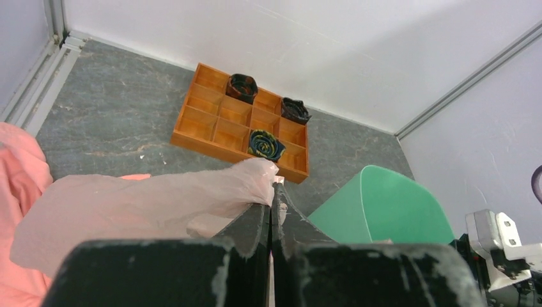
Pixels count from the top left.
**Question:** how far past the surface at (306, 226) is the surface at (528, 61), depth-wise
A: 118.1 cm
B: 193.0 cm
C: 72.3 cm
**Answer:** C

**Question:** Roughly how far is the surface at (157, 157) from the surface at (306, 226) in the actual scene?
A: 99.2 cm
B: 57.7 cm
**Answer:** B

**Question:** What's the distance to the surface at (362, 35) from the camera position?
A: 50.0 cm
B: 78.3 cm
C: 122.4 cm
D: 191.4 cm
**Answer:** B

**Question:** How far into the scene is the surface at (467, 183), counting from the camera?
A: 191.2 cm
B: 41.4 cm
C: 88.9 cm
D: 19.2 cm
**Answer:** C

